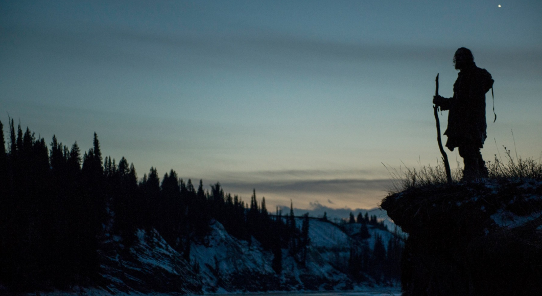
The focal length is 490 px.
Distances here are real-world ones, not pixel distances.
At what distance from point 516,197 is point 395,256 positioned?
3.53 m

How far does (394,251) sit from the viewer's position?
1202 centimetres

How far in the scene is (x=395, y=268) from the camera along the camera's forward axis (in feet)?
41.5

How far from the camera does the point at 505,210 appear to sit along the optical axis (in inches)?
354

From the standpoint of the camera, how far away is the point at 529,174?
9.48 m

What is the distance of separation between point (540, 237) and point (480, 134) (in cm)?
441

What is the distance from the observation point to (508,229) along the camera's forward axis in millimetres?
8375

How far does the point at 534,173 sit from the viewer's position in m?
9.49

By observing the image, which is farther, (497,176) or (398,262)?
(398,262)

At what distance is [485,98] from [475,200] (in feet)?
12.2

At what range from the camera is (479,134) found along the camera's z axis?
38.3 feet

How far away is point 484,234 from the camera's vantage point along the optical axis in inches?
348

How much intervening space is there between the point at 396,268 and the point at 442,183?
3.25 metres

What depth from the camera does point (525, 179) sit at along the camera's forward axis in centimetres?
932

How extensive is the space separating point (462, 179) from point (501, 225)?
1.94 metres

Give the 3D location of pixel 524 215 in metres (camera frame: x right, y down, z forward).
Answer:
(4.50, 1.21, 8.69)

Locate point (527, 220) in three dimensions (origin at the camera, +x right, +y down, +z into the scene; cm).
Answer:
(448, 126, 853)

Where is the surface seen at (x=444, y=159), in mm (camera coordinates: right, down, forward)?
(4060, 275, 11438)

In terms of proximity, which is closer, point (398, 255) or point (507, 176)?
point (507, 176)

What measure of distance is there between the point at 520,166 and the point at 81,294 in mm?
81117

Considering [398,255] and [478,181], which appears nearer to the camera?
[478,181]
